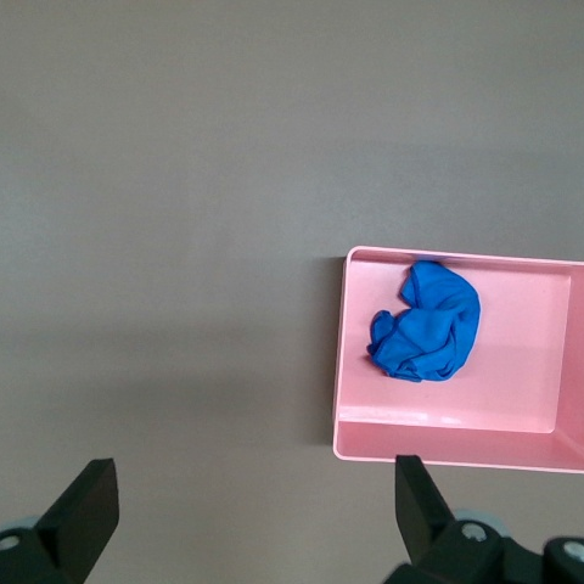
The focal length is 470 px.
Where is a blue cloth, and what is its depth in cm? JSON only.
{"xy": [424, 343], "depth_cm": 58.2}
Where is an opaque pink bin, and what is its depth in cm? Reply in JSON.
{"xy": [532, 404], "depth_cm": 63.2}
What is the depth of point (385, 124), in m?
0.605
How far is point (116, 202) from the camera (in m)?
0.612
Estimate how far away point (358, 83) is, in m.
0.601
